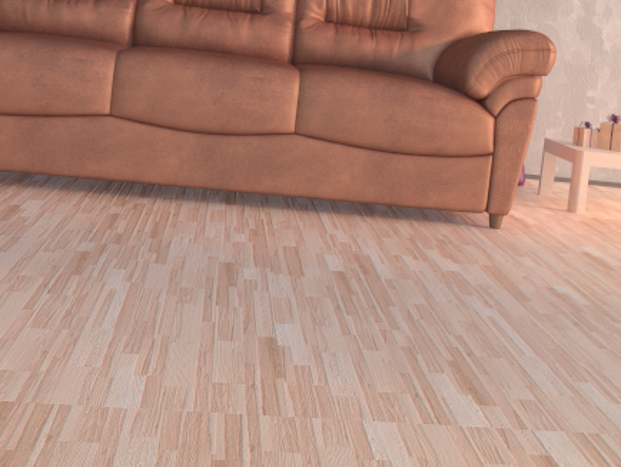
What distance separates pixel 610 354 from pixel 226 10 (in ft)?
8.33

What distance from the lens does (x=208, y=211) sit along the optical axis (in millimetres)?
3894

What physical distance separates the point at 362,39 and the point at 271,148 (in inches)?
30.2

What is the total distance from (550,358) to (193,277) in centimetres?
87

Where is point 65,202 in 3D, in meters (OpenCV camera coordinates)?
(-0.70, -0.09, 3.80)

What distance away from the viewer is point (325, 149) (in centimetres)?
401

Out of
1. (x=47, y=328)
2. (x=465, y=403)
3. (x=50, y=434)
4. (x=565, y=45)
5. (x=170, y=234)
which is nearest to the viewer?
(x=50, y=434)

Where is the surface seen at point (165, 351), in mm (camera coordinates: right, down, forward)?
(-246, 201, 2265)

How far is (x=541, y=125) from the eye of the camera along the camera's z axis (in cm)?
581

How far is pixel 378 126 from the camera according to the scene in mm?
3984

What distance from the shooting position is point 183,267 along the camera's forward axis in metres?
3.01

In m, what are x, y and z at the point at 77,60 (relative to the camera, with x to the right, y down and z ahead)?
(-0.69, -0.52, 3.92)

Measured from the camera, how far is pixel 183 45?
14.8 ft

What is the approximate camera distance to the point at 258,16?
4578 millimetres

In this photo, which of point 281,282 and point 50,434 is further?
point 281,282

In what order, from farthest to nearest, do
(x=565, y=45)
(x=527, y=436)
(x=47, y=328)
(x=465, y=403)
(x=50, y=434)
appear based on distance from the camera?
(x=565, y=45) → (x=47, y=328) → (x=465, y=403) → (x=527, y=436) → (x=50, y=434)

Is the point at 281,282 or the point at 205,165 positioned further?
the point at 205,165

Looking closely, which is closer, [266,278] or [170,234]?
[266,278]

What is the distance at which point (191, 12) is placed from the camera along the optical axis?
14.9ft

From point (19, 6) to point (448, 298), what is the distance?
7.29 ft

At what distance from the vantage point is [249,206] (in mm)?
4065

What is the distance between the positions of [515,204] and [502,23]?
1.23 meters

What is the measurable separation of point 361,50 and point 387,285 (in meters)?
1.71
